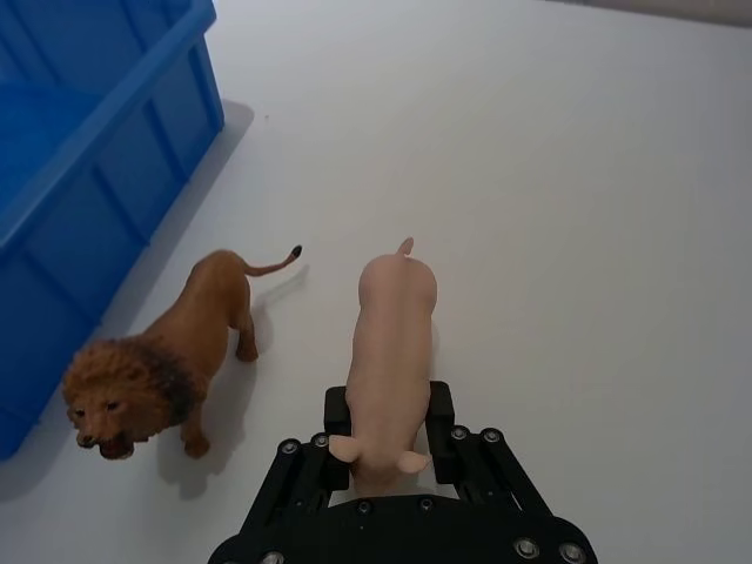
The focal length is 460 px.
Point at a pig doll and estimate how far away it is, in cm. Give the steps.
Location: (394, 319)
Edge pixels: (350, 364), (431, 368)
Size in the image = √((431 − 350)² + (368 − 364)²) = 81 px
Physical size ≈ 2.9 cm
Depth = focal length × physical size ÷ size in the image = 460 × 2.9 ÷ 81 = 16.5 cm
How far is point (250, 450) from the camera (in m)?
0.181
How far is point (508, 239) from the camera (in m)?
0.245
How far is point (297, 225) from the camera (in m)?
0.248
